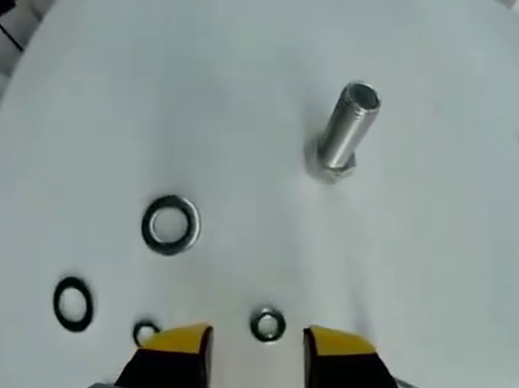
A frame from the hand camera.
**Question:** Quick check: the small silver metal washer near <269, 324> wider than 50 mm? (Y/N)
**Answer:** N

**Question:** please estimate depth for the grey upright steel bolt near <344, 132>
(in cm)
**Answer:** 12.3 cm

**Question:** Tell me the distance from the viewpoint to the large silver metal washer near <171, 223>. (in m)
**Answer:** 0.156 m

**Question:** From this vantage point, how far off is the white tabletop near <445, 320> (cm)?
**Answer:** 13.4 cm

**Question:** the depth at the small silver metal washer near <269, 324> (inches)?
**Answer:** 5.5 in

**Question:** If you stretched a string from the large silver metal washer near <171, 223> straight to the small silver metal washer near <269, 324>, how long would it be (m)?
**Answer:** 0.079 m

